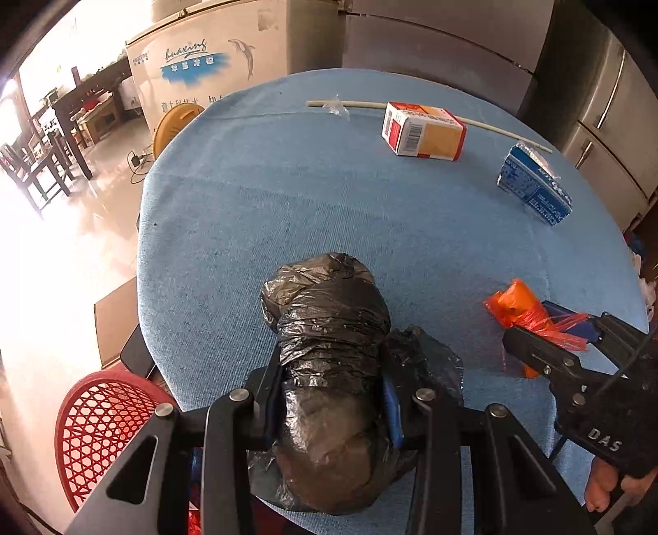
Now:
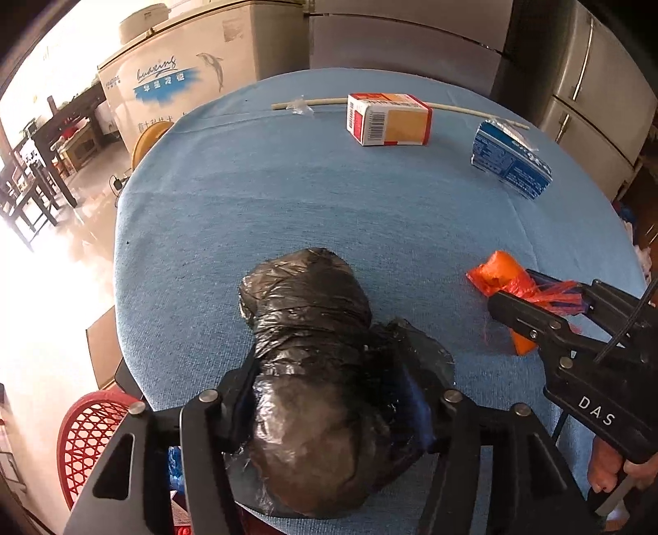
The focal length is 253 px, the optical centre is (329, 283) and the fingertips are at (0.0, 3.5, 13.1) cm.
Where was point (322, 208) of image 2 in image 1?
[352, 212]
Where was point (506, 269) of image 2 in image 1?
[523, 300]
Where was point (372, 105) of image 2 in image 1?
[411, 117]
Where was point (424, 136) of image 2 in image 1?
[456, 152]
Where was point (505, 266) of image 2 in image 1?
[522, 297]
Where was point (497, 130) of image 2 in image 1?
[525, 155]
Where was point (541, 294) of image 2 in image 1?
[554, 326]
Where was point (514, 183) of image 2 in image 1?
[535, 208]
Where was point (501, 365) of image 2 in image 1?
[508, 384]
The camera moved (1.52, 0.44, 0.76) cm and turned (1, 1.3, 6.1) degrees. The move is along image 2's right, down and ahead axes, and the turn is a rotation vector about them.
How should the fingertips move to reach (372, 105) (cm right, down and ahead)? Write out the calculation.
In image 1: (411, 117)
Lens distortion: too large to triangulate
Depth ≈ 19.1 cm
Right of the camera ≈ 4.0 cm
Down from the camera ≈ -16.6 cm
Offset = (right, down, depth) - fingertips = (4.0, -16.6, 19.1) - (0.0, 3.5, 13.1) = (4.0, -20.1, 6.0) cm
Between the fingers? no
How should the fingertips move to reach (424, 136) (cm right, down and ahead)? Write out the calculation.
In image 1: (456, 152)
Lens distortion: too large to triangulate
Depth ≈ 23.0 cm
Right of the camera ≈ 10.5 cm
Down from the camera ≈ -16.2 cm
Offset = (right, down, depth) - fingertips = (10.5, -16.2, 23.0) - (0.0, 3.5, 13.1) = (10.5, -19.7, 9.9) cm
Between the fingers? no
